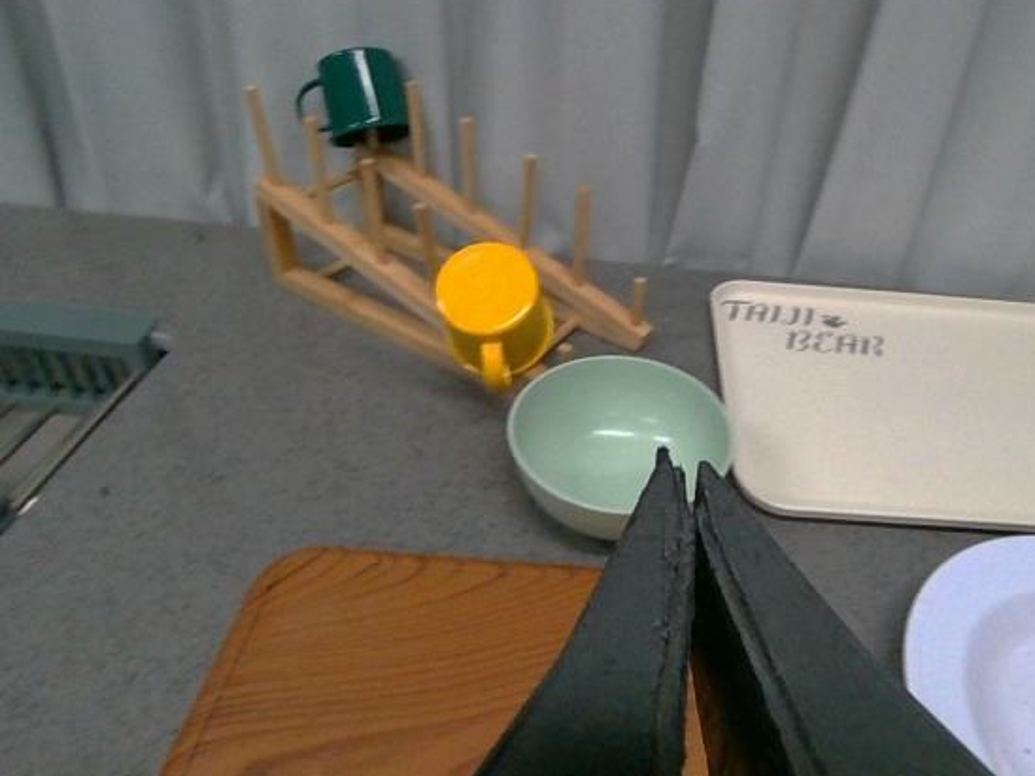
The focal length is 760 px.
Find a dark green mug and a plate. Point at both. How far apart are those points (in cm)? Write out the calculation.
Dark green mug: pixel (359, 80), depth ≈ 63.7 cm
Plate: pixel (1034, 639), depth ≈ 40.5 cm
Gap across the image ≈ 58.5 cm
Depth gap = 63.7 - 40.5 = 23.2 cm
Distance = √(gap across the image² + depth gap²) = √(58.5² + 23.2²) = 62.9 cm
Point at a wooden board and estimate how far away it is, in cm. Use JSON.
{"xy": [371, 667], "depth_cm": 36.9}
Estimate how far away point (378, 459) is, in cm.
49.8
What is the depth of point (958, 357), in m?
0.644
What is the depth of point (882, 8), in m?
0.573
